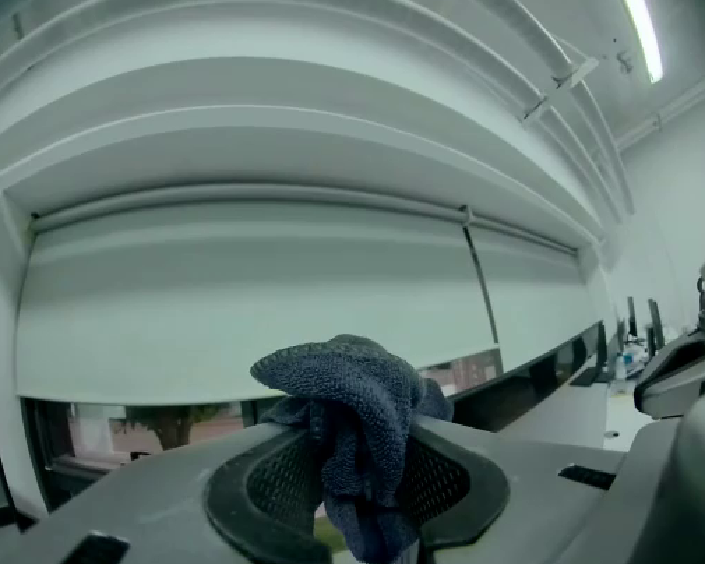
Can you tell how far the spot at pixel (154, 337) is from the camera in inches? Use a full sentence.

The distance between the lens and the spot at pixel (154, 337) is 15.7 inches.

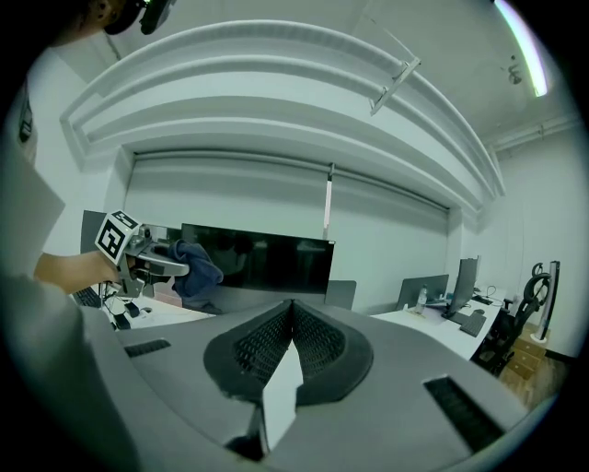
Can you tell how far the spot at pixel (253, 182) is from the camera in inches? Use a full sentence.

The distance between the lens and the spot at pixel (253, 182) is 37.3 inches.

